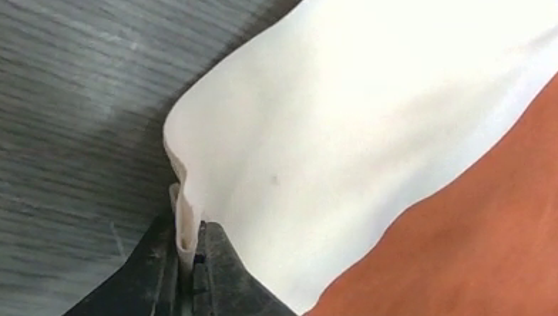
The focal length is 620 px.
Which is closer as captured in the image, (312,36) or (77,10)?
(77,10)

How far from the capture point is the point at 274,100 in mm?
153

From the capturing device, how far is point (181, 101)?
139mm

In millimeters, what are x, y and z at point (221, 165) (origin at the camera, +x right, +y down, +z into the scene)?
(-14, 2, 150)

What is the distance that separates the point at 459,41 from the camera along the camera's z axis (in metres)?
0.178

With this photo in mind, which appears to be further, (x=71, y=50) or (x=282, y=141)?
(x=282, y=141)

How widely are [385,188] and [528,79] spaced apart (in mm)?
59

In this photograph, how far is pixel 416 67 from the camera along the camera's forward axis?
0.565 ft

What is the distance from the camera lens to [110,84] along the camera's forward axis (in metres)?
0.129

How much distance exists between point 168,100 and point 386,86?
0.202ft

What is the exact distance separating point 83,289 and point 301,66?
0.076m

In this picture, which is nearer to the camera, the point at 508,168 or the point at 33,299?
the point at 33,299

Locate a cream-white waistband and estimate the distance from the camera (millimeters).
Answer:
[367, 111], 168 millimeters

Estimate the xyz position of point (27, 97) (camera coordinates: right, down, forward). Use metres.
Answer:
(-0.051, -0.012, 0.120)

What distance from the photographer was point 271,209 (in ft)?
0.531

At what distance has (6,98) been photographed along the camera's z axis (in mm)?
118

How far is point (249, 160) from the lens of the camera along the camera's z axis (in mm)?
154

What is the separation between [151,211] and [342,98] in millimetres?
57
